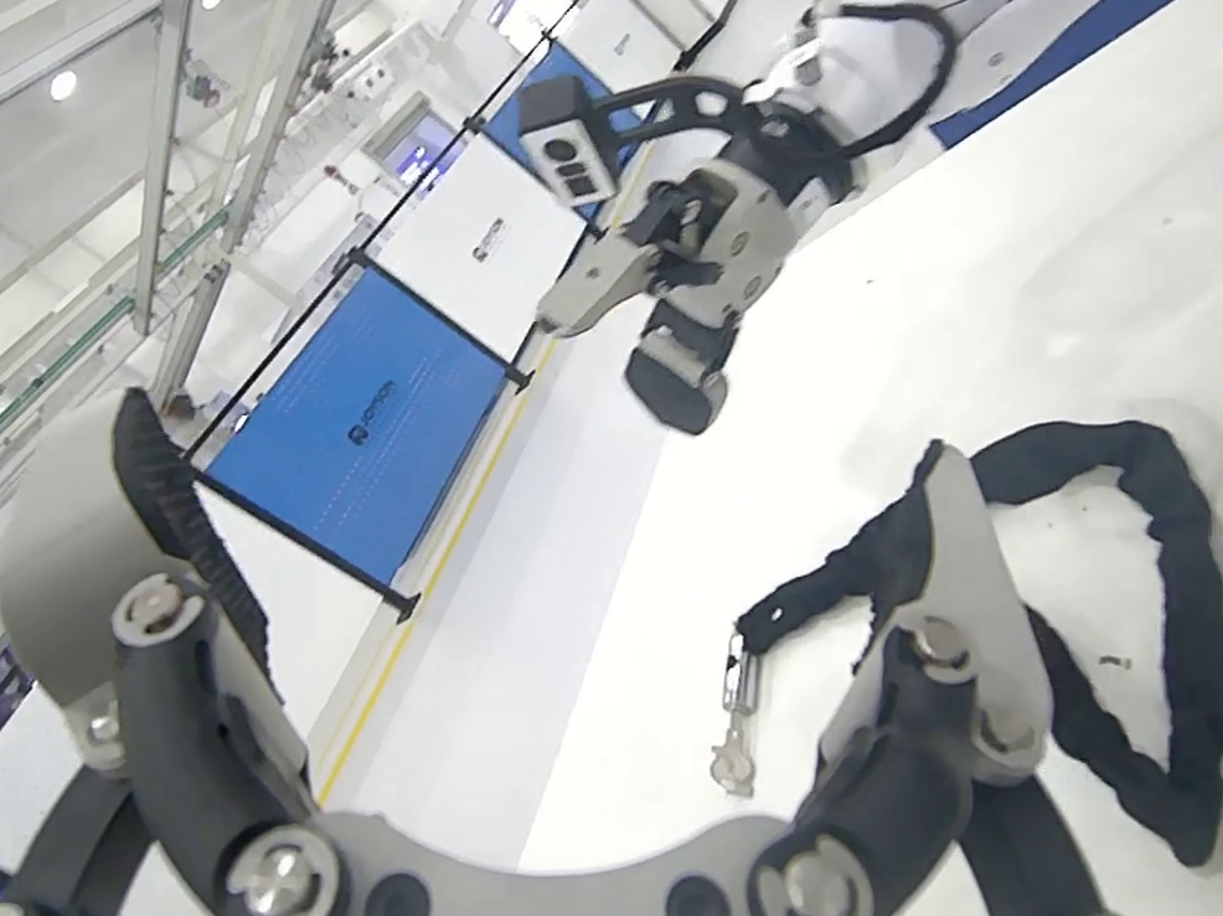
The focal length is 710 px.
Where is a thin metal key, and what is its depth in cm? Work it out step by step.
Pixel: (733, 767)
Edges: (731, 793), (740, 636)
Apparent span = √((740 - 731)² + (793 - 636)²) = 157 px
Actual span ≈ 9.6 cm
Depth = focal length × actual span / apparent span = 710 × 9.6 / 157 = 43.4 cm
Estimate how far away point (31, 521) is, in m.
0.083
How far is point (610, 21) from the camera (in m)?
5.366
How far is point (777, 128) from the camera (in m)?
0.302
